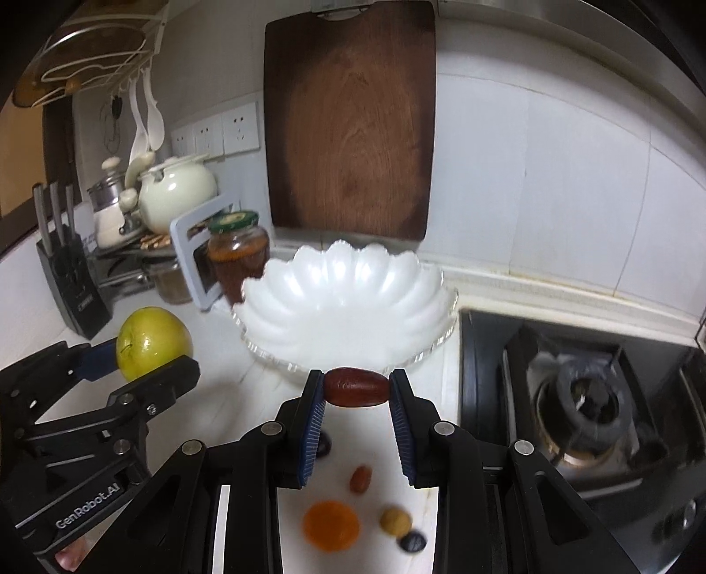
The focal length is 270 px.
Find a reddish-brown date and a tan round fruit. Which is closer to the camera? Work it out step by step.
Reddish-brown date: pixel (356, 387), depth: about 11.3 cm
Tan round fruit: pixel (396, 521), depth: about 15.9 cm
Depths: 11.3 < 15.9
Answer: reddish-brown date
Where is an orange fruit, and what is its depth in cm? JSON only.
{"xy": [330, 524], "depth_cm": 14.9}
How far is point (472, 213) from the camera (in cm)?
38.1
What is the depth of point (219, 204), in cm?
40.9
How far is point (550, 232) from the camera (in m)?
0.350
